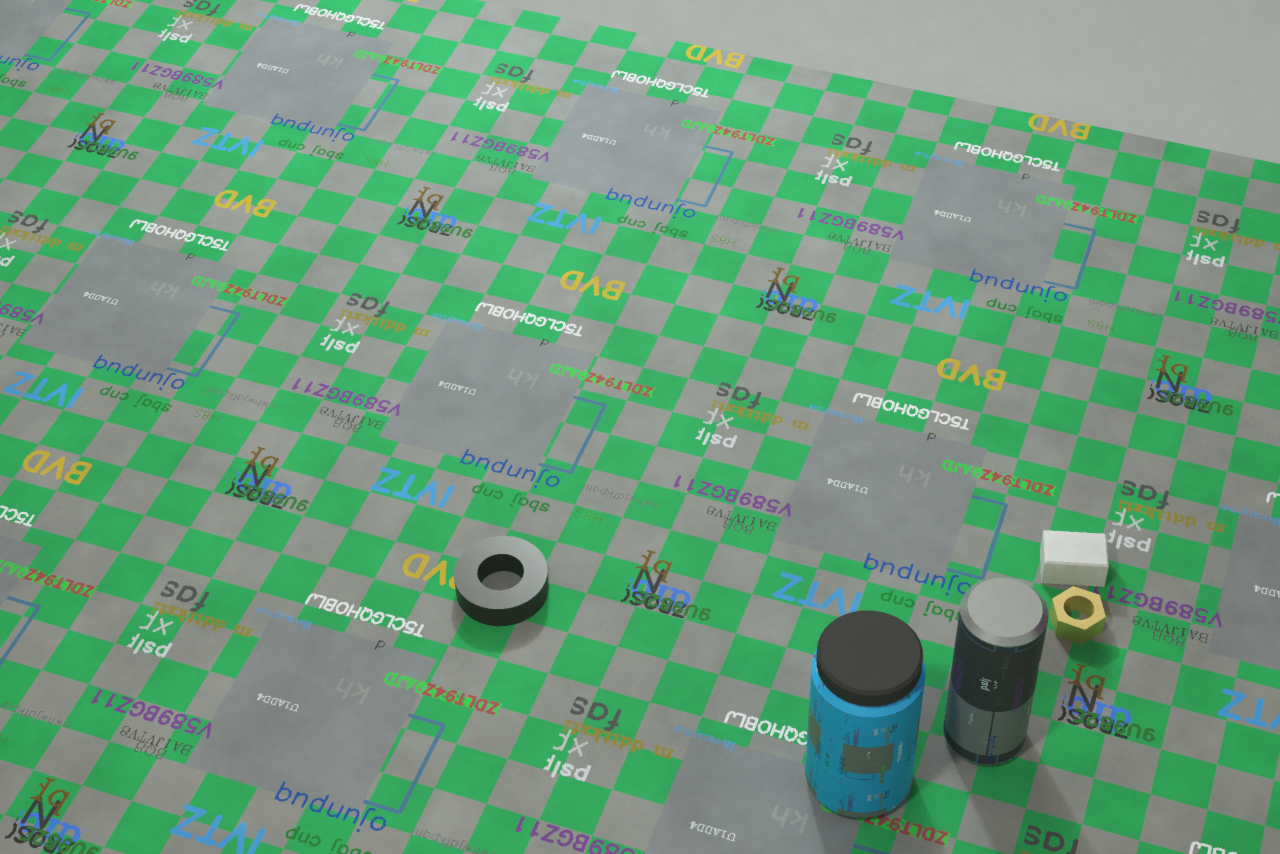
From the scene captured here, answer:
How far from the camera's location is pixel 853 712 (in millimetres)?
1290

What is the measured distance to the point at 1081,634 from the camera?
145.5cm

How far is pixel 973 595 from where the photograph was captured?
4.343ft

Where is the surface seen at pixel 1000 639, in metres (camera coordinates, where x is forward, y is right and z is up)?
(1.303, 0.215, -0.127)

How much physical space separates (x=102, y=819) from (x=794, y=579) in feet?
1.591

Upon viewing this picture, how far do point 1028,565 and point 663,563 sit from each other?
9.93 inches

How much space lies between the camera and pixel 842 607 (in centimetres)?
148.9

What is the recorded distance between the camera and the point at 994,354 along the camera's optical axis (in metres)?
1.648

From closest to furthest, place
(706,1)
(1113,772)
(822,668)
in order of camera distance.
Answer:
(822,668) < (1113,772) < (706,1)

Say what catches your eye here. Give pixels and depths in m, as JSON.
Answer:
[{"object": "can", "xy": [994, 669], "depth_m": 1.320}, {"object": "block", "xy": [1074, 558], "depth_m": 1.482}]

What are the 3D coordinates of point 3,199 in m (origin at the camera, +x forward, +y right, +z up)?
(1.792, -0.522, 0.187)

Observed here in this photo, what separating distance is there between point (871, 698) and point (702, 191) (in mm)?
617

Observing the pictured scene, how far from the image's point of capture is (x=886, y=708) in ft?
4.229

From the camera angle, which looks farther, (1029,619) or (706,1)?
(706,1)

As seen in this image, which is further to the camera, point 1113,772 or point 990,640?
point 1113,772

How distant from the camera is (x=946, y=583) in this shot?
1.501m

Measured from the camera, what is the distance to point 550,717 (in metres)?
1.432

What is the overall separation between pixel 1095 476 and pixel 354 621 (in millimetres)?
535
